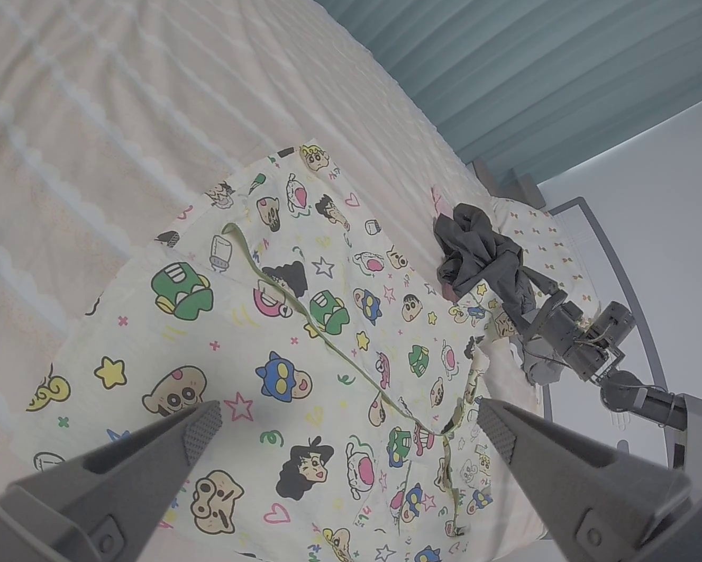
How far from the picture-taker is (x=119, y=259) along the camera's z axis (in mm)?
177

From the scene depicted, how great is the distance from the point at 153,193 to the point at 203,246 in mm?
70

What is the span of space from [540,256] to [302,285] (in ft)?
3.677

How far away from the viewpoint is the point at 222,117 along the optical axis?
29.3 cm

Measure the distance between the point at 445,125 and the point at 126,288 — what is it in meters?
1.619

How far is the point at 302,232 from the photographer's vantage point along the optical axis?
32.1 cm

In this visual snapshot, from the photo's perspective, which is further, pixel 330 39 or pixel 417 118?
pixel 417 118

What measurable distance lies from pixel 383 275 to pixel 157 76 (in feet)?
1.327

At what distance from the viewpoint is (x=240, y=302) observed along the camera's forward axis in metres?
0.222

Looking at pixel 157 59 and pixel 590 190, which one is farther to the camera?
pixel 590 190

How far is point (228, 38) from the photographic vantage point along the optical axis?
34.4cm

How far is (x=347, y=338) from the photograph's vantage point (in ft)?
0.973

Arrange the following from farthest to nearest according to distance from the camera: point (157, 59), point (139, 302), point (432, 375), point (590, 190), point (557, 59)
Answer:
point (590, 190) → point (557, 59) → point (432, 375) → point (157, 59) → point (139, 302)

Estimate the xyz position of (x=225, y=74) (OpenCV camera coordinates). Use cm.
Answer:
(-18.5, -30.2, 31.8)

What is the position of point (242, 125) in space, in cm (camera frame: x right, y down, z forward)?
(-14.2, -20.3, 31.2)

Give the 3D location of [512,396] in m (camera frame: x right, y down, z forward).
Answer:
(0.440, 0.318, 0.656)

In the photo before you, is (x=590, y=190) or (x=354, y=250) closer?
(x=354, y=250)

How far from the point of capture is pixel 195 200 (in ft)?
0.777

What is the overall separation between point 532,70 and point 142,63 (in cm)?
159.9

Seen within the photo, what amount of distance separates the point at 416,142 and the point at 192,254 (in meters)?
0.772

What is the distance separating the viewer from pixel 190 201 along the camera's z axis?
0.233 m

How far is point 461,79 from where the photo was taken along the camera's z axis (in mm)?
1123

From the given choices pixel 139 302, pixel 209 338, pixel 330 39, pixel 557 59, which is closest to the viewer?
pixel 139 302
